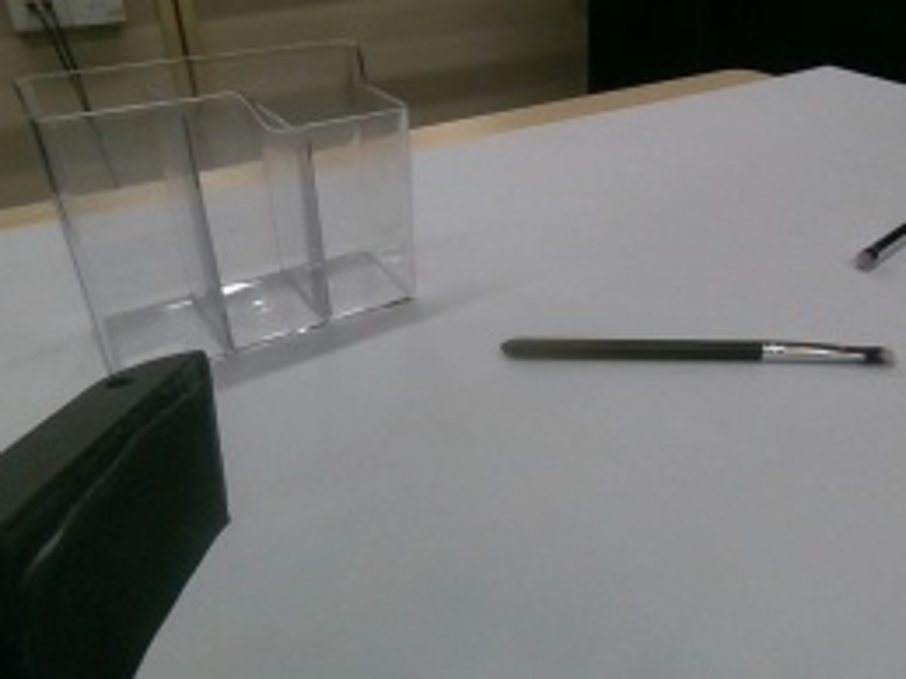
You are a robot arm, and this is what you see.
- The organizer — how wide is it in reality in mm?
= 123
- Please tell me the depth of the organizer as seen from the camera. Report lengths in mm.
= 264
